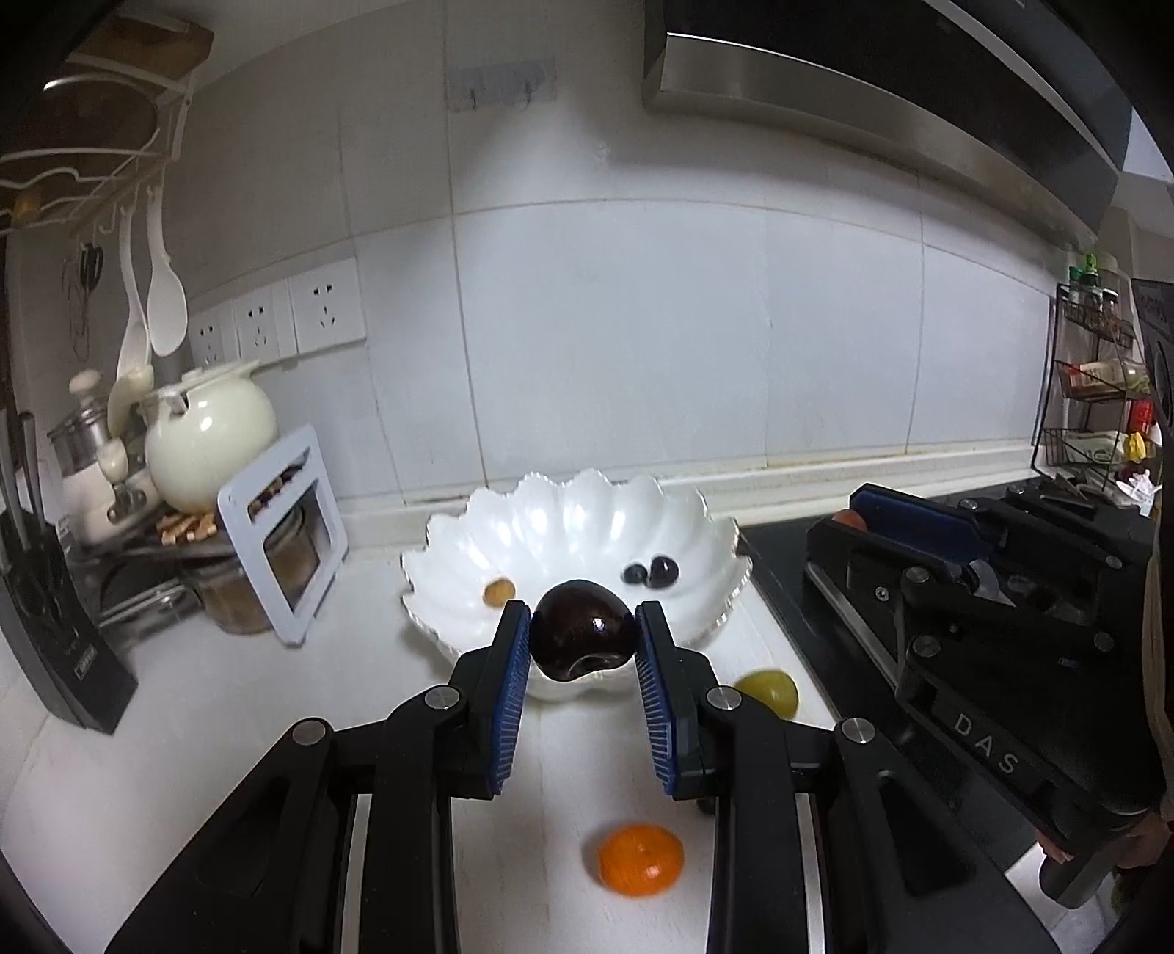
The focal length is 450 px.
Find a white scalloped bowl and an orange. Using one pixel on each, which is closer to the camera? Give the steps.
White scalloped bowl: pixel (540, 534), depth ~ 46.5 cm
Orange: pixel (642, 859), depth ~ 16.7 cm
Comparison: 16.7 < 46.5
Answer: orange
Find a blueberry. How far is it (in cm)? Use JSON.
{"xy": [662, 574], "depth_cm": 39.2}
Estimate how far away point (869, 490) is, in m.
0.142
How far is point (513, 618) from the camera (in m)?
0.110
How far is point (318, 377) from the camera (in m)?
0.428
